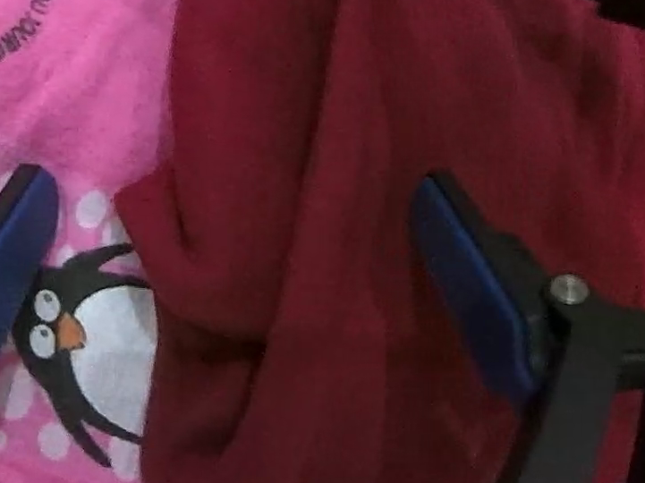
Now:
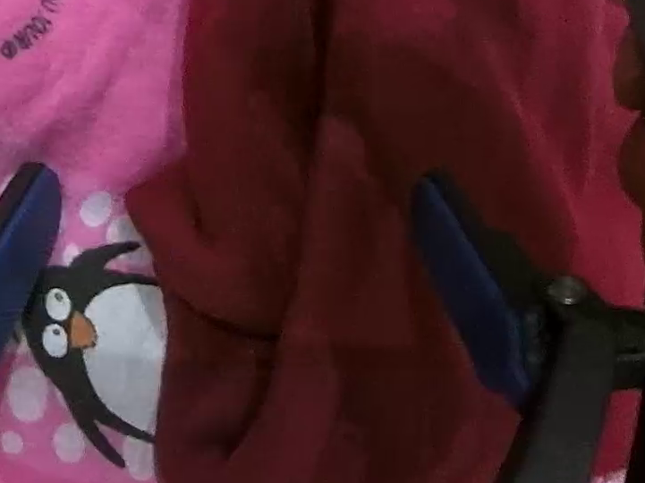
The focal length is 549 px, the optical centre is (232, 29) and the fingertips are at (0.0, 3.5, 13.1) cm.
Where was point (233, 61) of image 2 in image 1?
[227, 58]
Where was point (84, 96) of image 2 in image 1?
[74, 96]
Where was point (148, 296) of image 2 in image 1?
[140, 298]
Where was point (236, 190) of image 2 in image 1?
[228, 195]
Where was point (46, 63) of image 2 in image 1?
[35, 64]
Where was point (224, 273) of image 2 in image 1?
[210, 275]
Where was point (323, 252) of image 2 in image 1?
[319, 260]
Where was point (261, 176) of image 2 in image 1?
[255, 176]
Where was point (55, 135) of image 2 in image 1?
[46, 135]
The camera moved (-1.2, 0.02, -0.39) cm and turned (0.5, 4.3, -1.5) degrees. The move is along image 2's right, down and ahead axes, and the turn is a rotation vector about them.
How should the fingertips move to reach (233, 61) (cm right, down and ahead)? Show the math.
In image 1: (227, 58)
Lens distortion: small
Without the rotation = (227, 58) rotated by (-0.5, -4.3, 1.5) degrees = (185, 62)
Disparity in x = 185 - 233 = -48 px
Pixels from centre = 185 - 232 = -47 px
Depth = (focal length * move right - pixels from centre * move ahead) / disparity = (549 * (-1.2) - (-47) * (-0.39)) / (-48) = (-658.8 - 18.33) / (-48) = -677.13 / (-48) = 14.1 cm
Right of the camera = (x - centre x) * depth / focal length = (233 - 232) * 14.1 / 549 = 0.0 cm
Down from the camera = (y - centre y) * depth / focal length = (61 - 29) * 14.1 / 549 = 0.8 cm
Offset = (right, down, depth) - fingertips = (0.0, 0.8, 14.1) - (0.0, 3.5, 13.1) = (0.0, -2.7, 1.0) cm
Between the fingers? no
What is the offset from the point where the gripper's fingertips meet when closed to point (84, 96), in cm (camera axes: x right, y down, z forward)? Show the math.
In image 1: (74, 96)
Lens distortion: small
Without the rotation = (74, 96) rotated by (-0.5, -4.3, 1.5) degrees = (26, 98)
Disparity in x = 26 - 84 = -58 px
Pixels from centre = 26 - 232 = -206 px
Depth = (focal length * move right - pixels from centre * move ahead) / disparity = (549 * (-1.2) - (-206) * (-0.39)) / (-58) = (-658.8 - 80.34) / (-58) = -739.14 / (-58) = 12.7 cm
Right of the camera = (x - centre x) * depth / focal length = (84 - 232) * 12.7 / 549 = -3.4 cm
Down from the camera = (y - centre y) * depth / focal length = (96 - 29) * 12.7 / 549 = 1.5 cm
Offset = (right, down, depth) - fingertips = (-3.4, 1.5, 12.7) - (0.0, 3.5, 13.1) = (-3.4, -2.0, -0.4) cm
Between the fingers? no
